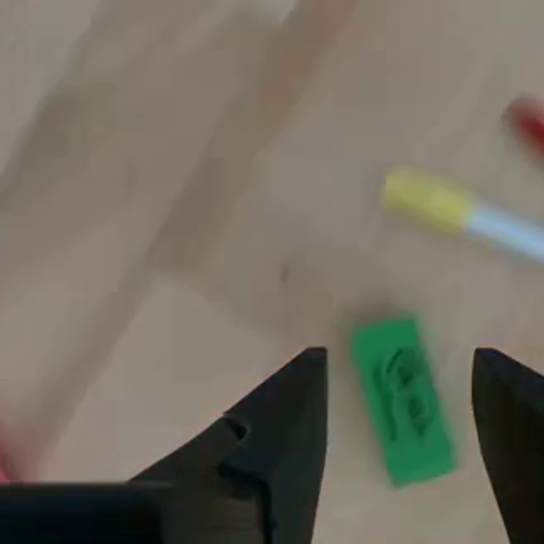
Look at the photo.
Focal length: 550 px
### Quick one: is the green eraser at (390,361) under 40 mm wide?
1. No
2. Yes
2

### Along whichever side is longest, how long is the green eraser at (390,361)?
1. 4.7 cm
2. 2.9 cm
1

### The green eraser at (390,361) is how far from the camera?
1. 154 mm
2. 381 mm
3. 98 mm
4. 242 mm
1

